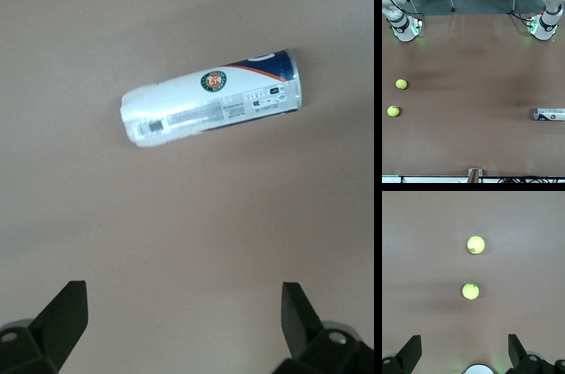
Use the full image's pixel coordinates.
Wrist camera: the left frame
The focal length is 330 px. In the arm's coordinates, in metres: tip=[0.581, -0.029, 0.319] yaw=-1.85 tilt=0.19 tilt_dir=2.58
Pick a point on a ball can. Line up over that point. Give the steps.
Ball can: at (211, 108)
Going straight down, the gripper lands at: (209, 159)
Error right in the image ≈ 0.006 m
Error up in the image ≈ 0.077 m
Image right, in the arm's axes = (cos(yaw), sin(yaw)) = (cos(-1.85), sin(-1.85)) = (-0.276, -0.961)
Image up, in the arm's axes = (-sin(yaw), cos(yaw)) = (0.961, -0.276)
Move = error right × image right + error up × image up = 0.006 × (-0.276, -0.961) + 0.077 × (0.961, -0.276) = (0.072, -0.027) m
New position = tip + move = (0.581, -0.029) + (0.072, -0.027) = (0.653, -0.056) m
Length of the move = √(0.072² + (-0.027)²) = 0.077 m
Lined up already (within 0.02 m)? 0.077 ≥ 0.02, so no
